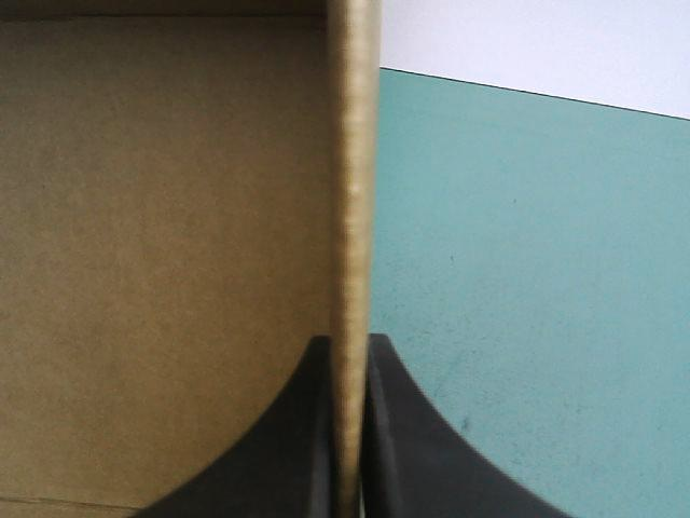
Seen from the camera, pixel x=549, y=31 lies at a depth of 22.1 inches.
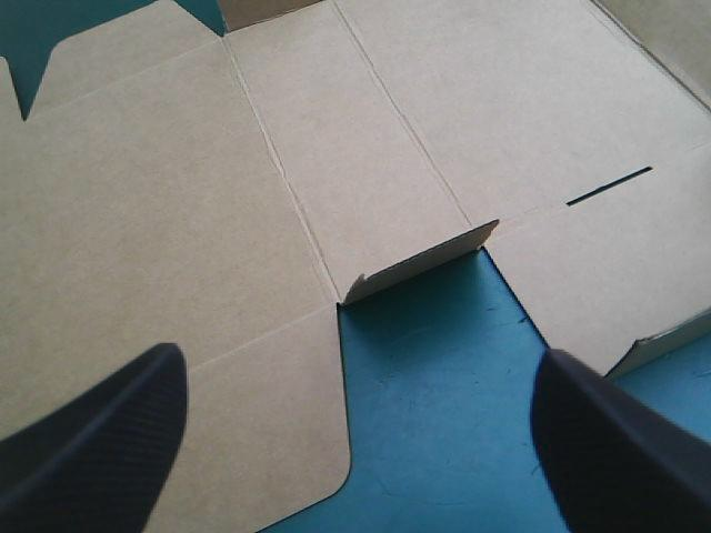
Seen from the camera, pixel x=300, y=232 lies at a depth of 14.8 inches.
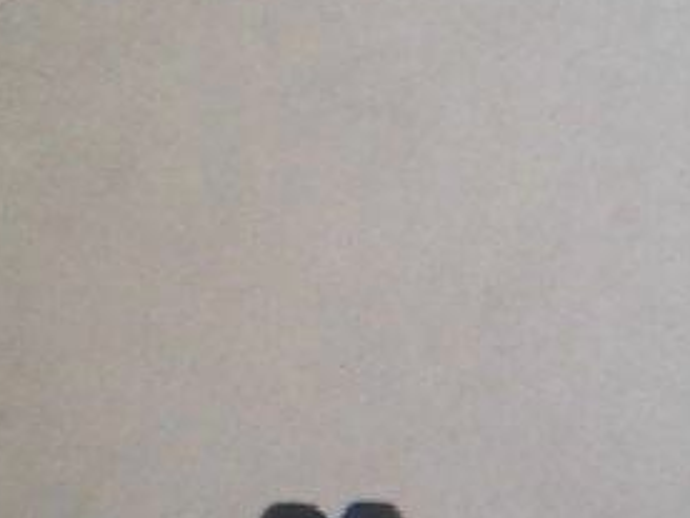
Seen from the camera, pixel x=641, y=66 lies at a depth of 14.3 inches.
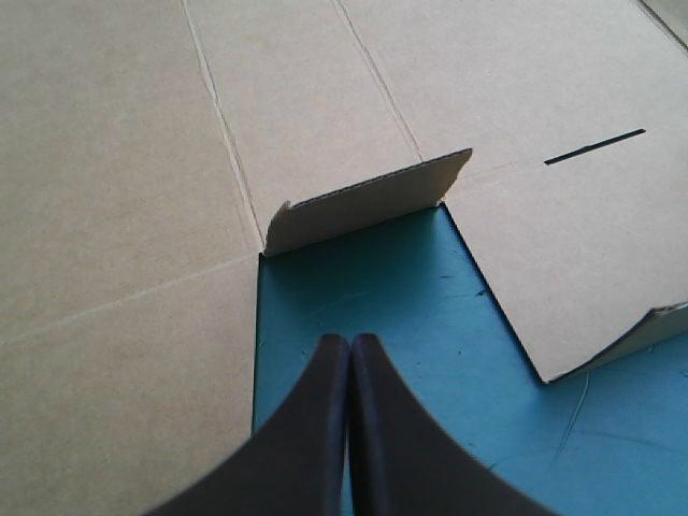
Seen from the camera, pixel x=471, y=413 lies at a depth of 9.1 inches.
